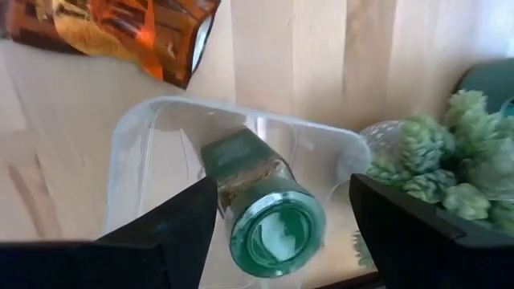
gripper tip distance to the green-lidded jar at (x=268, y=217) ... 0.014 m
